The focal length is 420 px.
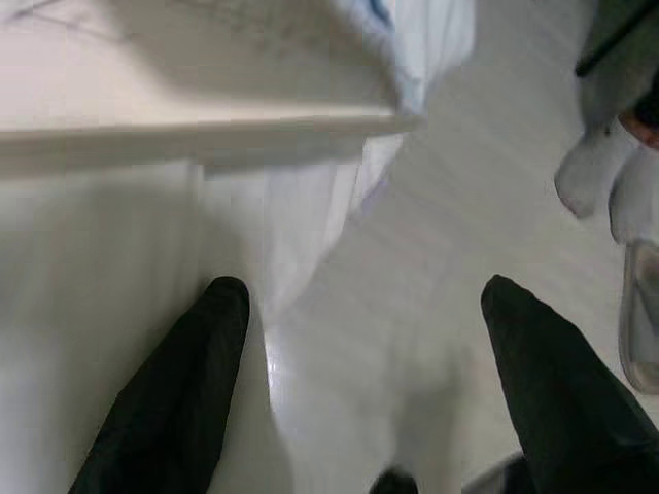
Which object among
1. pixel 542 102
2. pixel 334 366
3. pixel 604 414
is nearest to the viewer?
pixel 604 414

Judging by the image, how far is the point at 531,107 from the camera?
793mm

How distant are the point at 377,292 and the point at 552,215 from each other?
1.265 ft

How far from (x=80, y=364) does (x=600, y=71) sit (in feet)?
3.374

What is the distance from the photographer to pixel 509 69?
79.3cm

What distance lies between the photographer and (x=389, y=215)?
637 millimetres

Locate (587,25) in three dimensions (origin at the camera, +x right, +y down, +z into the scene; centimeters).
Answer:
(52.4, -46.0, 86.8)

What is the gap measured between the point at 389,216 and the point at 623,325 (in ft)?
1.595

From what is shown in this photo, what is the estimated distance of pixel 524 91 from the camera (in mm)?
795

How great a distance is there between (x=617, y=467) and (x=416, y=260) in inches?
23.00

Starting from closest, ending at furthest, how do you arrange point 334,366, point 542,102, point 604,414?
1. point 604,414
2. point 334,366
3. point 542,102

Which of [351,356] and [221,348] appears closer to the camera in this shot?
[221,348]

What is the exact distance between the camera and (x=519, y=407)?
8.1 centimetres

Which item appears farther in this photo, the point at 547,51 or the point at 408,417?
the point at 547,51

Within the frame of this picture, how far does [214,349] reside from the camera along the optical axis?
0.258ft

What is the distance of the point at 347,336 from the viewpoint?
0.580 m

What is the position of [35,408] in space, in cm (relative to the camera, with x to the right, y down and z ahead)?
(-5.0, 2.7, 7.1)

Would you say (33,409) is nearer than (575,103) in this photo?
Yes

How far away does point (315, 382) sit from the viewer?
1.812ft

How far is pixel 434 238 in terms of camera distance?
0.655 meters

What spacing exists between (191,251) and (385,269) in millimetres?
537

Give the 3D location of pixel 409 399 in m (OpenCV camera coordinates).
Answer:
(0.106, 0.215, 0.592)

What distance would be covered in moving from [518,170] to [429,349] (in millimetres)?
374
